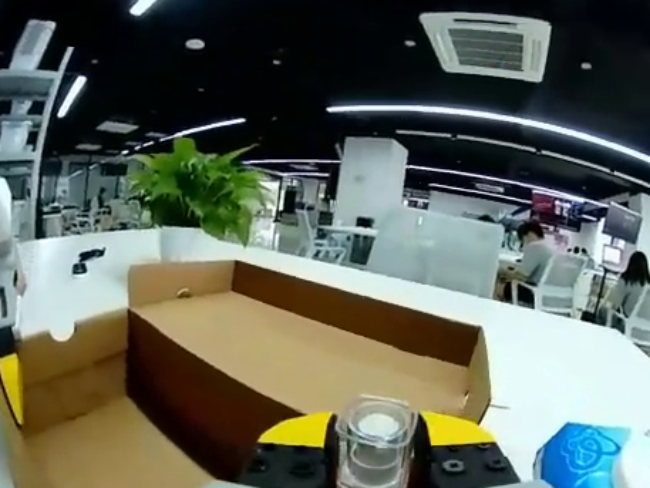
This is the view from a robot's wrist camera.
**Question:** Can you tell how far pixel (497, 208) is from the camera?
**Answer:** about 450.5 cm

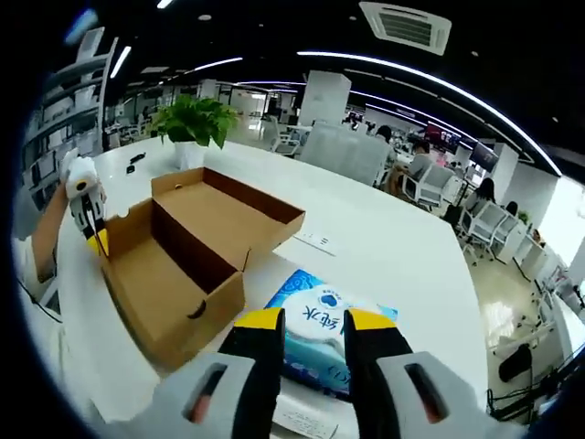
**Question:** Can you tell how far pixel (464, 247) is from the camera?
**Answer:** about 208.7 cm

